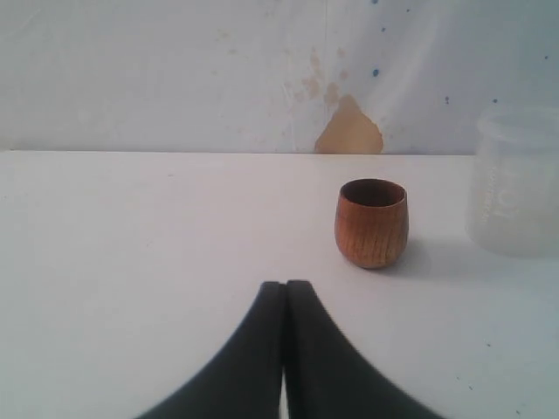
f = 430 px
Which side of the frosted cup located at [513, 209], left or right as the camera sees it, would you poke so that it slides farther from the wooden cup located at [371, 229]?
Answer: left
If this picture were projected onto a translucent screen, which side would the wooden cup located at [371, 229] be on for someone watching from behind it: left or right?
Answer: left
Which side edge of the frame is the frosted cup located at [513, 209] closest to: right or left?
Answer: right
